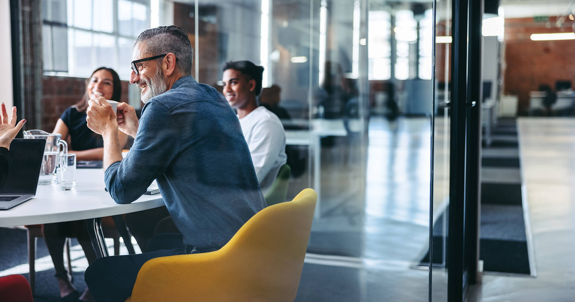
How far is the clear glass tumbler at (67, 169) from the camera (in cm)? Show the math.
Edges: (67, 153), (67, 189)
Physical size ≈ 13.1 cm
Size in pixels = 189 - 153 = 36 px
Focal length ≈ 470 px
Distance from the camera = focal length · physical size / size in pixels = 470 · 13.1 / 36 = 171.0 cm
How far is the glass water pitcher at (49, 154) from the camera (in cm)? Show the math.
Edges: (38, 129), (56, 183)
Physical size ≈ 22.2 cm
Size in pixels = √((56 - 38)² + (183 - 129)²) = 57 px
Distance from the camera = focal length · physical size / size in pixels = 470 · 22.2 / 57 = 183.1 cm
